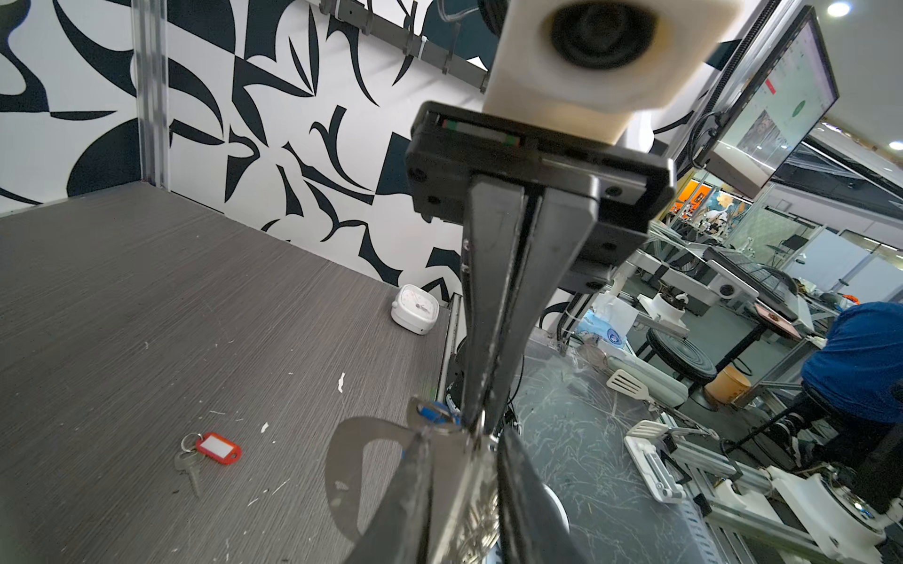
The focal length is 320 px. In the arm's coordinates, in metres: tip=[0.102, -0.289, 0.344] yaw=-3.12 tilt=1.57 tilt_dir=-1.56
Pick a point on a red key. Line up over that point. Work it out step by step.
Red key: at (217, 448)
Where the gripper would land: (460, 451)
Offset right in the image ≈ -0.166 m
Offset up in the image ≈ 0.173 m
Image right, in the arm's axes = (cos(yaw), sin(yaw)) = (cos(-3.12), sin(-3.12)) = (-1.000, -0.022)
Image up, in the arm's axes = (-sin(yaw), cos(yaw)) = (0.022, -1.000)
Move = offset right · image right + offset up · image up = -0.166 · (-1.000, -0.022) + 0.173 · (0.022, -1.000) = (0.170, -0.169) m
Target = tip + move = (0.102, -0.289) + (0.170, -0.169) = (0.272, -0.458) m
Length of the move = √(0.170² + (-0.169)²) = 0.240 m
Already lined up (within 0.02 m)? 0.240 ≥ 0.02, so no
